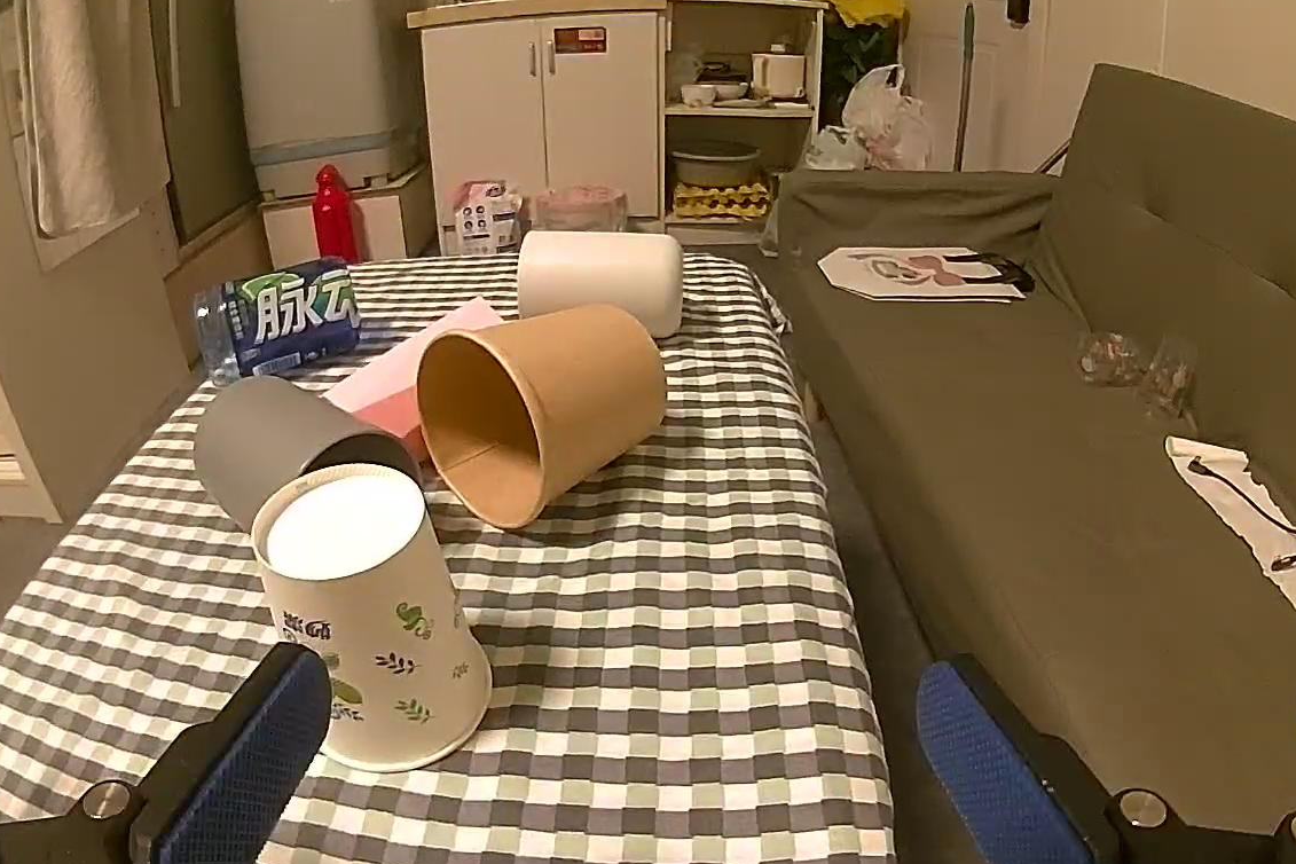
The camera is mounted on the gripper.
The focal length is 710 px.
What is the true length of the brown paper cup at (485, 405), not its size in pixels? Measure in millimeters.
114 millimeters, roughly.
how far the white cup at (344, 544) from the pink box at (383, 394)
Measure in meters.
It comes to 0.149 meters.
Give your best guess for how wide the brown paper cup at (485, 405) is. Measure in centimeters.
roughly 7.3 centimeters
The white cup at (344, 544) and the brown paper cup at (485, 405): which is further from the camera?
Probably the brown paper cup.
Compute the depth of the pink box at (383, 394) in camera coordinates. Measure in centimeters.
About 31.5 centimeters.
